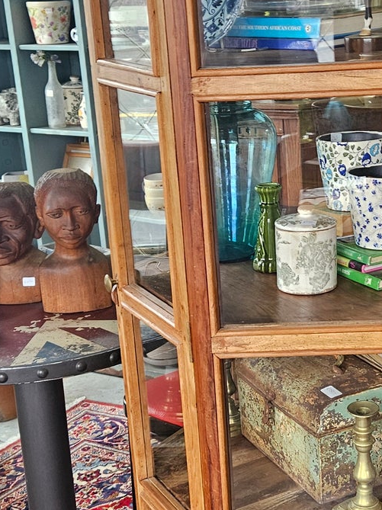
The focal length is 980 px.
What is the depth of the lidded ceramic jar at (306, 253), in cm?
173.3
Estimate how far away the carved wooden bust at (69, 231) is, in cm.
239.8
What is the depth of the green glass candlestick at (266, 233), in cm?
180.6
